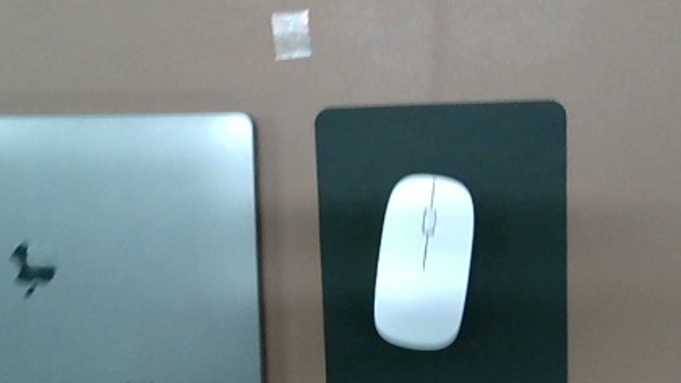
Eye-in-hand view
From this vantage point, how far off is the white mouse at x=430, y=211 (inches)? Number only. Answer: 15.7
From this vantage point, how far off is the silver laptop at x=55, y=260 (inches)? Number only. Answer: 16.7
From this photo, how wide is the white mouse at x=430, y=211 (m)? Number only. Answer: 0.056
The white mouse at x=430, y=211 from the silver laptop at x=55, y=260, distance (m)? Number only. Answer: 0.255
